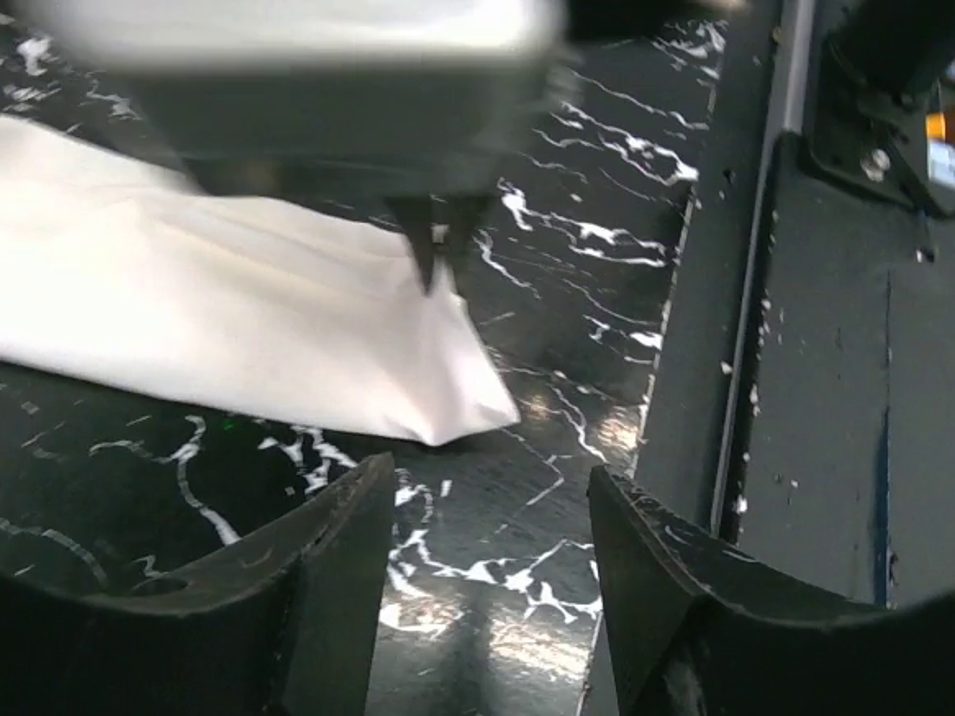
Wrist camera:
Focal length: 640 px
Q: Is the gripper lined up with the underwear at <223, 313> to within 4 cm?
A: no
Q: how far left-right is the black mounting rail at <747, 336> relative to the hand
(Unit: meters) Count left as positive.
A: -0.113
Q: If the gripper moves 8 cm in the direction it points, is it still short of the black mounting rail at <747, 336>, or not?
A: yes
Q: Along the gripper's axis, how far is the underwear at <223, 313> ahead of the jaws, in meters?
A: 0.090
